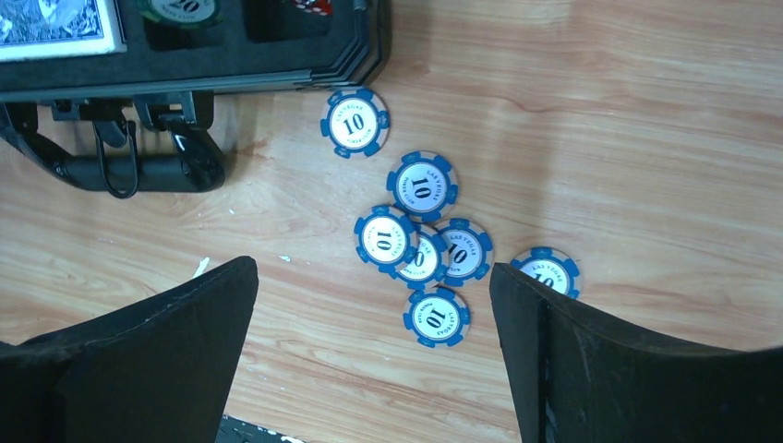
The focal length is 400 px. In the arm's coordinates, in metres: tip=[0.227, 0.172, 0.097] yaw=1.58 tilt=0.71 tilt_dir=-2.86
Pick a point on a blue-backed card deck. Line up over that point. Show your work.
Blue-backed card deck: pixel (50, 28)
Spot straight below the gripper: (409, 224)
Offset right in the picture ≈ -0.161 m
Offset up in the picture ≈ 0.101 m
Picture right, in the arm's axes = (cos(yaw), sin(yaw)) = (cos(1.58), sin(1.58)) = (-0.009, 1.000)
Picture up, in the arm's axes = (-sin(yaw), cos(yaw)) = (-1.000, -0.009)
Move = offset right × picture right + offset up × picture up = -0.161 × (-0.009, 1.000) + 0.101 × (-1.000, -0.009) = (-0.100, -0.162) m
Target = tip + move = (0.227, 0.172) + (-0.100, -0.162) = (0.127, 0.010) m
Length of the move = √((-0.100)² + (-0.162)²) = 0.190 m
Already lined up (within 0.02 m)? 0.190 ≥ 0.02, so no
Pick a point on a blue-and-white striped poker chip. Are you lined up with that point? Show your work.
Blue-and-white striped poker chip: pixel (436, 317)
Spot straight below the gripper: (409, 224)
Offset right in the picture ≈ 0.015 m
Offset up in the picture ≈ -0.057 m
Picture right, in the arm's axes = (cos(yaw), sin(yaw)) = (cos(1.58), sin(1.58)) = (-0.009, 1.000)
Picture up, in the arm's axes = (-sin(yaw), cos(yaw)) = (-1.000, -0.009)
Move = offset right × picture right + offset up × picture up = 0.015 × (-0.009, 1.000) + (-0.057) × (-1.000, -0.009) = (0.057, 0.016) m
Target = tip + move = (0.227, 0.172) + (0.057, 0.016) = (0.284, 0.188) m
Length of the move = √(0.057² + 0.016²) = 0.059 m
Lined up (within 0.02 m)? 0.059 ≥ 0.02, so no
